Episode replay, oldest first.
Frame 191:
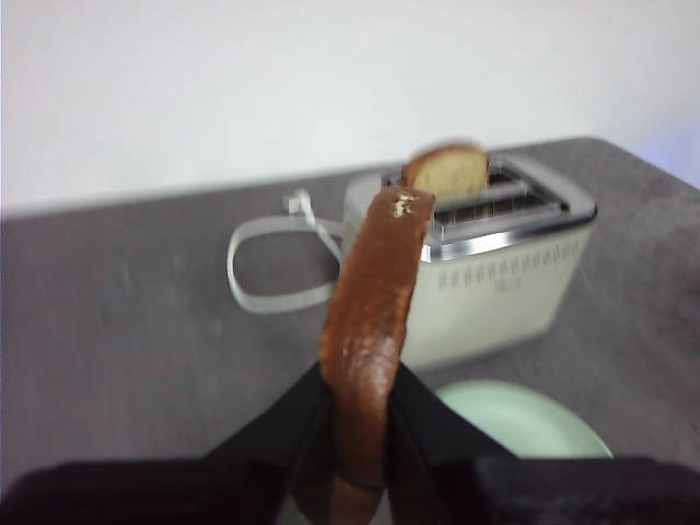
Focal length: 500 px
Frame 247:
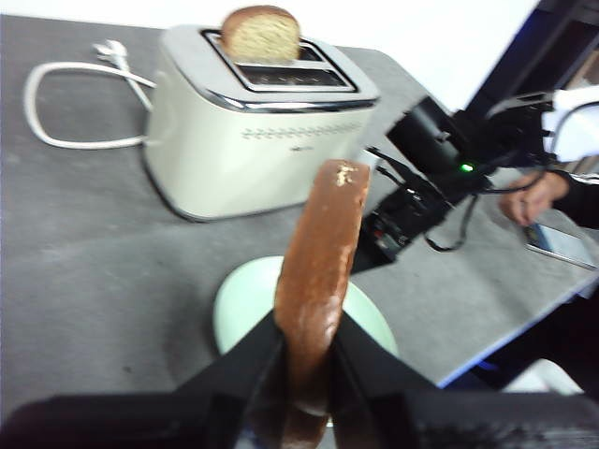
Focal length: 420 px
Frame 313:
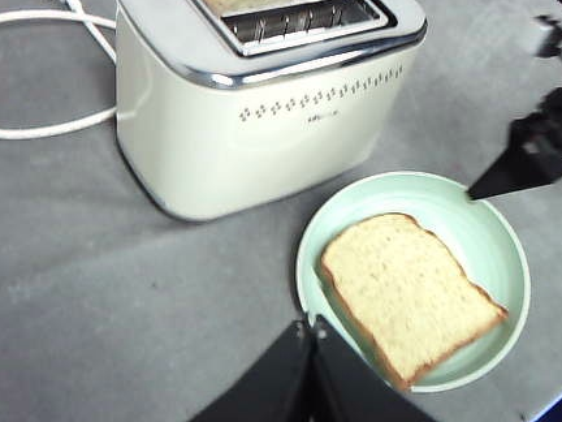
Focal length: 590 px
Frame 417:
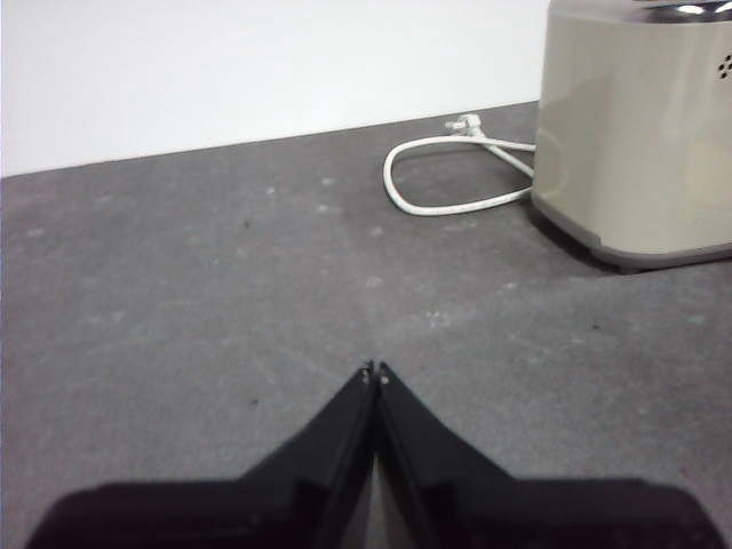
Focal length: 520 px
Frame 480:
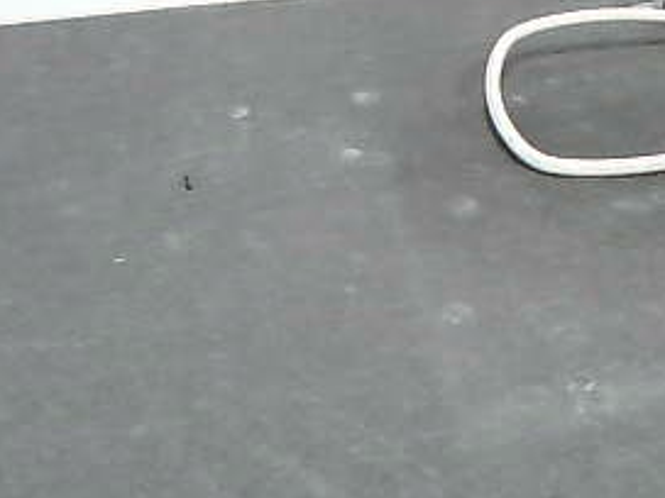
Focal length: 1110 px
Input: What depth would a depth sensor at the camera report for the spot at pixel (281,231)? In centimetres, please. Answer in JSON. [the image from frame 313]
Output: {"result_cm": 56.1}
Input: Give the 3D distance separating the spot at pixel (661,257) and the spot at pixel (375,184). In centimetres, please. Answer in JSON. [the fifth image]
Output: {"result_cm": 13.9}
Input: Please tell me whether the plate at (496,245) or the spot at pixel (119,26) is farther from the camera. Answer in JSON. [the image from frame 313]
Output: {"result": "plate at (496,245)"}
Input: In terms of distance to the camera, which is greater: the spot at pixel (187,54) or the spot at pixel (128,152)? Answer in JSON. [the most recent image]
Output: {"result": "spot at pixel (187,54)"}
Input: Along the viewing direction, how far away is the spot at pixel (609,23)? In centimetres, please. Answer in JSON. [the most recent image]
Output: {"result_cm": 66.8}
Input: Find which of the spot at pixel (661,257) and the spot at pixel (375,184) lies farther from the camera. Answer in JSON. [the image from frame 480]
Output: {"result": "spot at pixel (375,184)"}
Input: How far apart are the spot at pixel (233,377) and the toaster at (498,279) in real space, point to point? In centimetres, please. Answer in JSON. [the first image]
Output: {"result_cm": 29.0}
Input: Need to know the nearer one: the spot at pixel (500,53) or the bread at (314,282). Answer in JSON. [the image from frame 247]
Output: {"result": "bread at (314,282)"}
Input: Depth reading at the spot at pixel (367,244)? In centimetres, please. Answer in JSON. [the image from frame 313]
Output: {"result_cm": 54.0}
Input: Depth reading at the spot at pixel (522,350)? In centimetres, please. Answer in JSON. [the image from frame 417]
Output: {"result_cm": 32.4}
